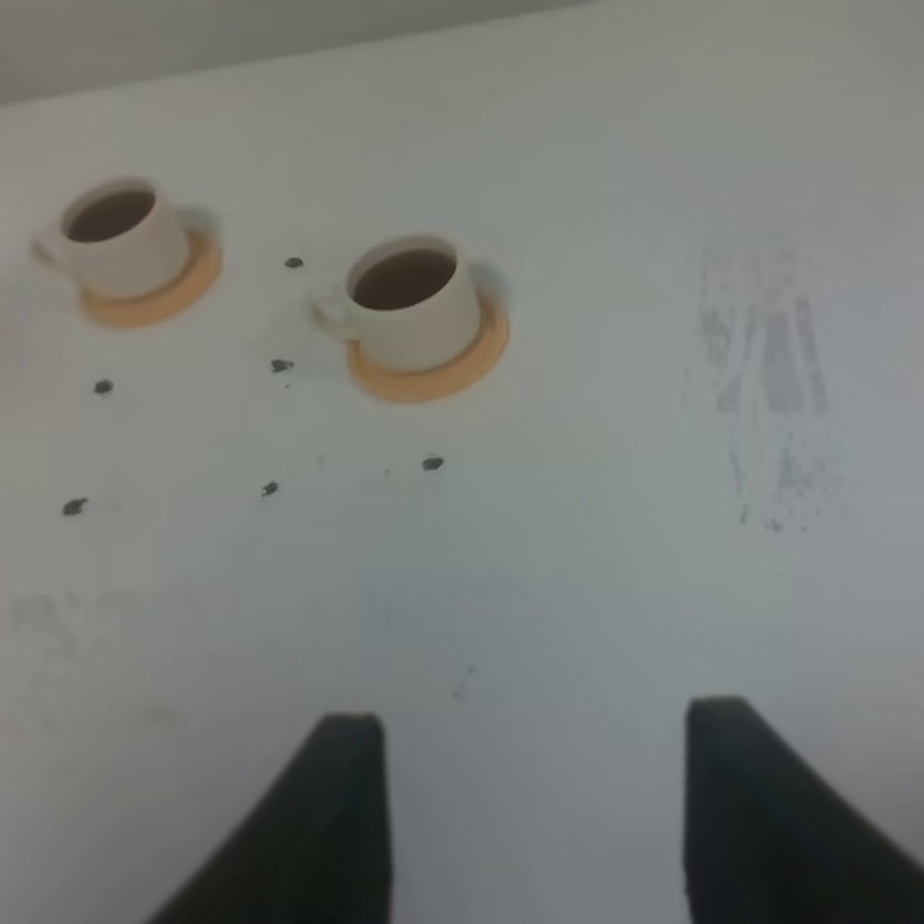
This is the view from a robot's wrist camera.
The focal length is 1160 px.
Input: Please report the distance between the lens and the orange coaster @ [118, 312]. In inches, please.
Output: From the lens, the orange coaster @ [118, 312] is about 22.7 inches away.
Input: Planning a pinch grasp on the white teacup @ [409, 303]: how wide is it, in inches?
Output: The breadth of the white teacup @ [409, 303] is about 2.3 inches.
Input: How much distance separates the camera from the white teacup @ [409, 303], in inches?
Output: In this image, the depth of the white teacup @ [409, 303] is roughly 20.1 inches.
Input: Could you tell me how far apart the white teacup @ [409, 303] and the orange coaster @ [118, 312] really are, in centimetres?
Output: The vector from the white teacup @ [409, 303] to the orange coaster @ [118, 312] has a length of 16.2 centimetres.
